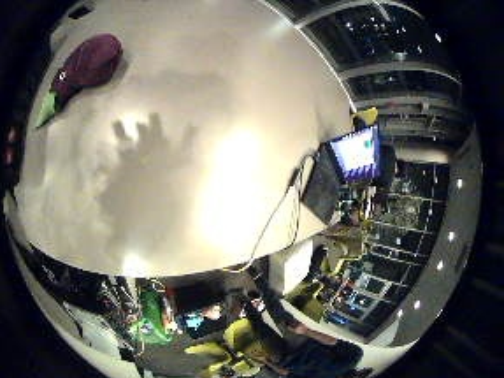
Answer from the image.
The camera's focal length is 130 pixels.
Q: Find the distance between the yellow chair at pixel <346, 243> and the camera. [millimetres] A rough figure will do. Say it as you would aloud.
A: one thousand twenty-four millimetres
